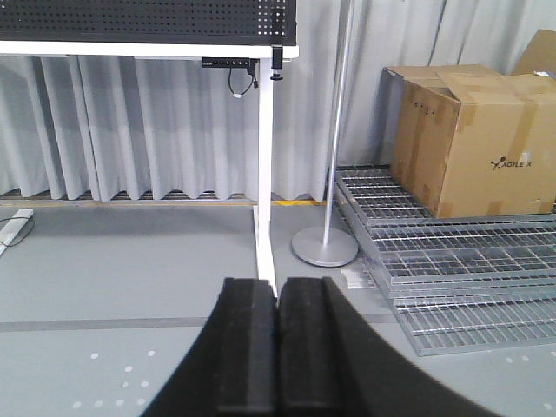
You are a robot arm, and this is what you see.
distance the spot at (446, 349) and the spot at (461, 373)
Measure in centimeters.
Estimated: 8.2 cm.
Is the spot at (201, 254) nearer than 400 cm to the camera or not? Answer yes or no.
yes
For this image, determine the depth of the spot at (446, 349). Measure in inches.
Close to 50.9 in.
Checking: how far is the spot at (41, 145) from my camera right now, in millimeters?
About 1965 mm from the camera.
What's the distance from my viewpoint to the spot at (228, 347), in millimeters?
It's about 91 mm away.
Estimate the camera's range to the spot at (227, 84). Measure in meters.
It's 1.898 m away.
